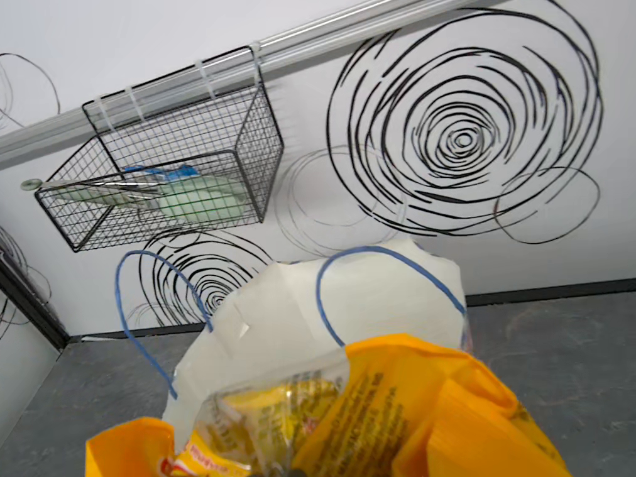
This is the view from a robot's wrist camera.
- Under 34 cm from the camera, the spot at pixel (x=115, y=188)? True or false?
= false
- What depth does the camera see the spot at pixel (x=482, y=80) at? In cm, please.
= 52.5
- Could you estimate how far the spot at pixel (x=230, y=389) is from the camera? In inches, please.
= 4.3
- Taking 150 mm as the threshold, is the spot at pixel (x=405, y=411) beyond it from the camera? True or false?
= false
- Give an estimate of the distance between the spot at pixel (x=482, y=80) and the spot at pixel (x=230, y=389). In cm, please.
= 51.2
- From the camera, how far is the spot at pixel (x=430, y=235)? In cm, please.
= 66.3
